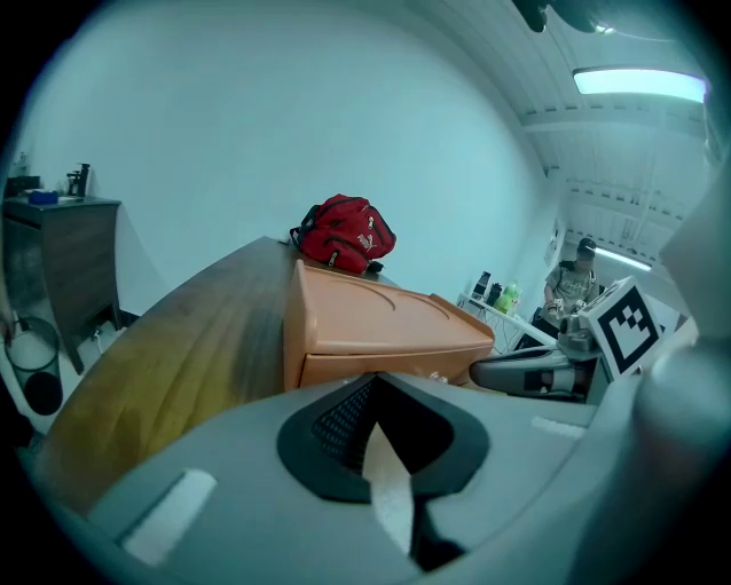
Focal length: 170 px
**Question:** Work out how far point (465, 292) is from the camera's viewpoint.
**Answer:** About 1401 millimeters

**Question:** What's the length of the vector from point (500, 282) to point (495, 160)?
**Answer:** About 1202 millimeters

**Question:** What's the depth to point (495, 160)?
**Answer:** About 1003 millimeters

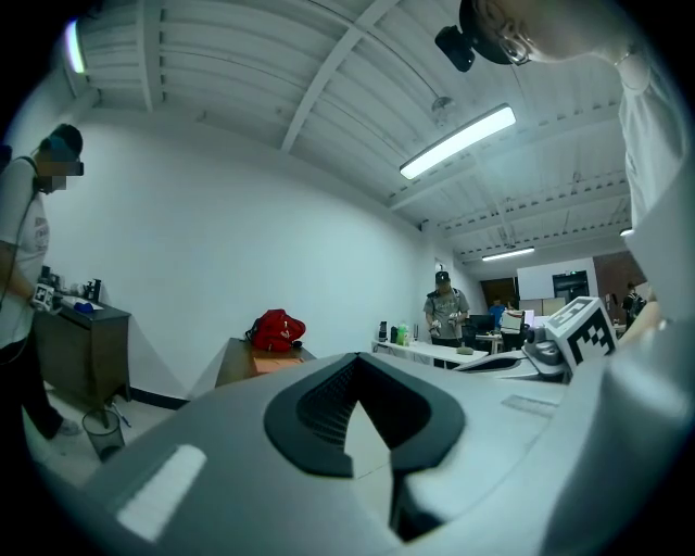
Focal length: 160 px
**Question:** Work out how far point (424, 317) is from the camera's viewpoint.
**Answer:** About 2469 millimeters

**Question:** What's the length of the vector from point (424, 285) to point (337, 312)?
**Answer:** About 1668 millimeters

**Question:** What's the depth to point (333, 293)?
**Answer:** About 1689 millimeters

